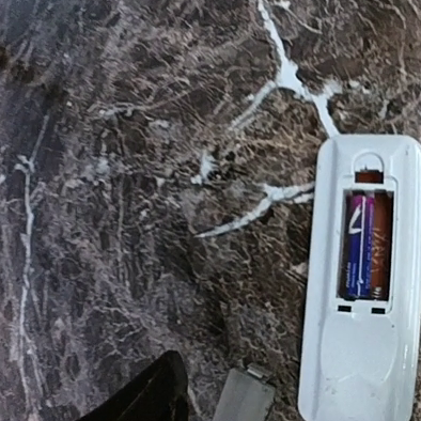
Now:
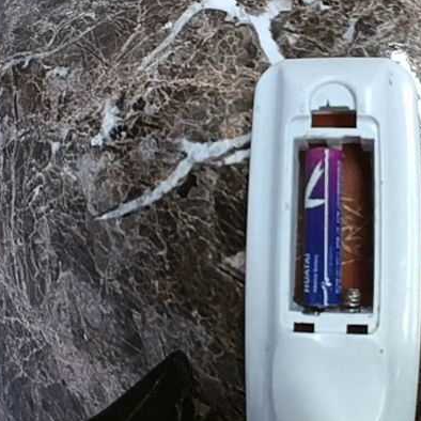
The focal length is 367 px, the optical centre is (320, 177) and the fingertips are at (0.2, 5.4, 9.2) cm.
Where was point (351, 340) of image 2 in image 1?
[373, 317]
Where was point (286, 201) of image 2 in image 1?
[337, 229]
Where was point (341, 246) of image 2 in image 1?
[371, 259]
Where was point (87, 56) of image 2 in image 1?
[184, 114]
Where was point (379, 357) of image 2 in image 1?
[391, 330]
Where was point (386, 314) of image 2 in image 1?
[397, 302]
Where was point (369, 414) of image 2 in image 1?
[383, 369]
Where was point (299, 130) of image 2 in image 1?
[347, 184]
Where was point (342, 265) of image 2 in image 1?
[371, 272]
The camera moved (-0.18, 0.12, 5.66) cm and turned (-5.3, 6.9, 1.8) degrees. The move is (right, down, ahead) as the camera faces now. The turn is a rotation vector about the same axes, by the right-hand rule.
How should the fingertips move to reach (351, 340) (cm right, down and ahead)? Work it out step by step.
Match in image 1: (373, 317)
Lens distortion: significant, but it mostly cancels in the depth
Corrected for the turn = (373, 317) rotated by (5.3, -6.9, -1.8) degrees = (331, 277)
Shift in y = 277 - 340 = -63 px
Pixels from centre = 277 - 177 = 100 px
Depth = (focal length * move down - pixels from centre * move ahead) / shift = (367 * 0.12 - 100 * 5.66) / (-63) = (44.04 - 566) / (-63) = -521.96 / (-63) = 8.3 cm
Right of the camera ~ 0.8 cm
Down from the camera ~ 4.0 cm
From the fingertips = (right, down, depth) - fingertips = (0.8, 4.0, 8.3) - (0.2, 5.4, 9.2) = (0.6, -1.4, -0.9) cm
Between the fingers? maybe
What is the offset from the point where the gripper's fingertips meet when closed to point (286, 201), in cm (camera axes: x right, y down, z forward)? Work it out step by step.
Match in image 1: (337, 229)
Lens distortion: small
Corrected for the turn = (337, 229) rotated by (5.3, -6.9, -1.8) degrees = (294, 195)
Shift in x = 294 - 286 = 8 px, too small to triangulate
Depth ~ 9.6 cm
Right of the camera = (x - centre x) * depth / focal length = (286 - 320) * 9.6 / 367 = -0.9 cm
Down from the camera = (y - centre y) * depth / focal length = (201 - 177) * 9.6 / 367 = 0.6 cm
From the fingertips = (right, down, depth) - fingertips = (-0.9, 0.6, 9.6) - (0.2, 5.4, 9.2) = (-1.1, -4.8, 0.4) cm
Between the fingers? no
